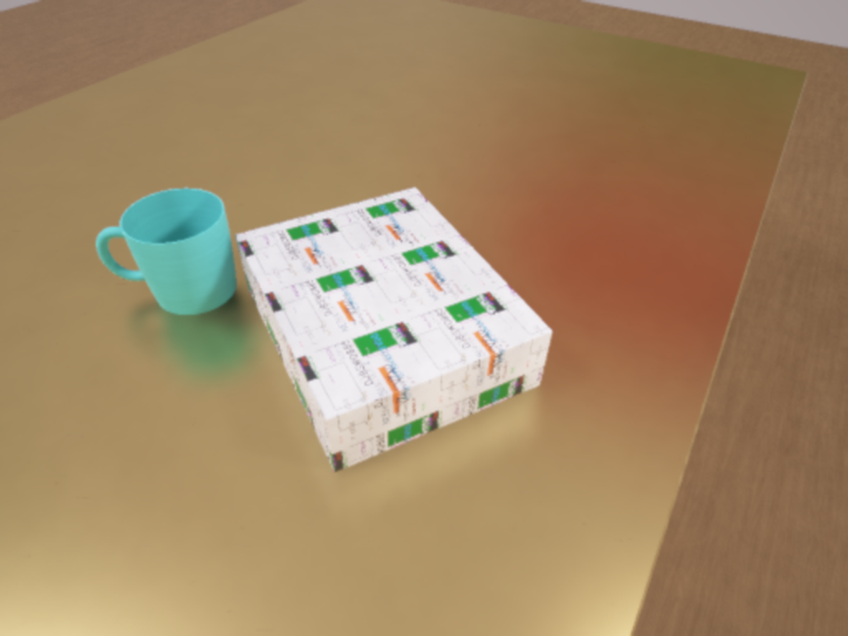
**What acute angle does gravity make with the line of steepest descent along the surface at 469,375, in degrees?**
0

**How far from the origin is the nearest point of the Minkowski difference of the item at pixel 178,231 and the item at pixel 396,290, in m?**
0.007

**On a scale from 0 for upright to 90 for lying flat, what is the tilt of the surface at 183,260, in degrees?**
2

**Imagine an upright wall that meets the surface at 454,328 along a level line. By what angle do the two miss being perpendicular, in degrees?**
0

